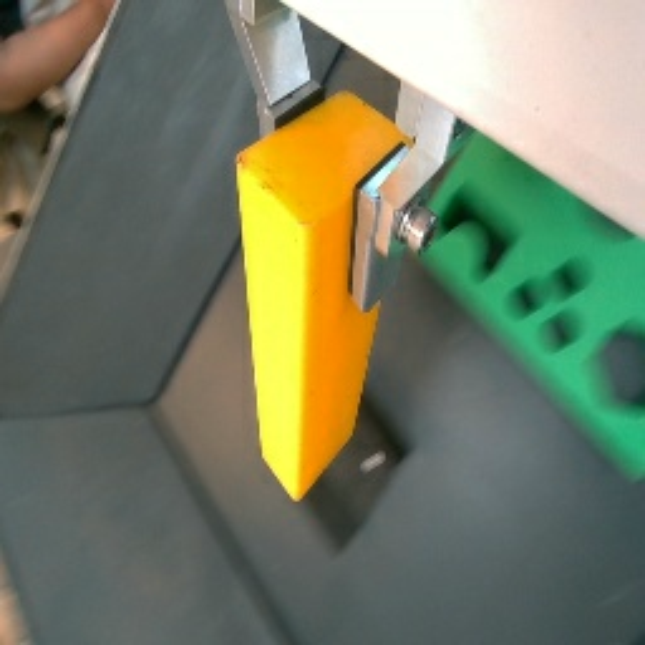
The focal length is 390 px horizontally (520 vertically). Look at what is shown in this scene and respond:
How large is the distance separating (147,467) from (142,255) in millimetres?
209

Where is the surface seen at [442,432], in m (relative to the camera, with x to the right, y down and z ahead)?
(0.128, 0.083, 0.394)

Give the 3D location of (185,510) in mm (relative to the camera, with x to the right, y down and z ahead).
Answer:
(-166, 180, 499)

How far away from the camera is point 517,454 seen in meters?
0.365

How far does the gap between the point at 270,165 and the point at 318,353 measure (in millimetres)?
56

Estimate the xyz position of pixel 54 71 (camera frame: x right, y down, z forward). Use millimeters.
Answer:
(-516, -372, 770)

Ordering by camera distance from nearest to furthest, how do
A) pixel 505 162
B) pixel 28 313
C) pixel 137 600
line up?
pixel 505 162 → pixel 137 600 → pixel 28 313

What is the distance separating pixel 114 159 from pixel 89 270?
4.36 inches

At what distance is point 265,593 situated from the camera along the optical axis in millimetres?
469

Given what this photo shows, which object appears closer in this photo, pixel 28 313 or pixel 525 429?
pixel 525 429

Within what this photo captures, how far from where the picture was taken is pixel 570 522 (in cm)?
34.4

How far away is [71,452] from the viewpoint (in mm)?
518

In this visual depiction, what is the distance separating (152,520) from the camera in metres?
0.489

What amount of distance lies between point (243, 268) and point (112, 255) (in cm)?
16.2

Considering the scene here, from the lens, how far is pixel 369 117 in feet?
0.442

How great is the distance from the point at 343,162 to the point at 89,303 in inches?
19.02

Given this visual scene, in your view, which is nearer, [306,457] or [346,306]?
[346,306]

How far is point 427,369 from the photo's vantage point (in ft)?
1.326

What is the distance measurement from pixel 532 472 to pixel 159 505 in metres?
0.428

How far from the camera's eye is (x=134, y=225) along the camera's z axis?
1.576 feet

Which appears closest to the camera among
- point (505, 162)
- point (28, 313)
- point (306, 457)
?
point (306, 457)

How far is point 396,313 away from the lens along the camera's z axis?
1.381 ft

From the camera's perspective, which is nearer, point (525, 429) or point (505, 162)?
point (505, 162)
